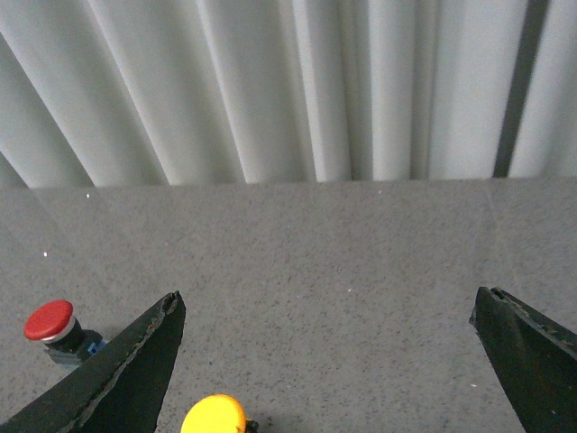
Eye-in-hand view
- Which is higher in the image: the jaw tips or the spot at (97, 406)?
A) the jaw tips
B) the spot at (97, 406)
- A
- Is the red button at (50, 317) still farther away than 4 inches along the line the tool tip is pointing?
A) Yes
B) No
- A
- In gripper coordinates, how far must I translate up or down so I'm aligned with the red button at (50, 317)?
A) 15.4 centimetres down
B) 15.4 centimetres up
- A
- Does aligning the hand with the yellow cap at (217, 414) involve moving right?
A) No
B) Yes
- A
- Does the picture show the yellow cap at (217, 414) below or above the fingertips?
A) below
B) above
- A
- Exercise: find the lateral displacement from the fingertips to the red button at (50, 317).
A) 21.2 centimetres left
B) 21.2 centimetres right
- A
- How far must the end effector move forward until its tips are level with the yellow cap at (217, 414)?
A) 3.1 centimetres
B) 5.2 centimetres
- B
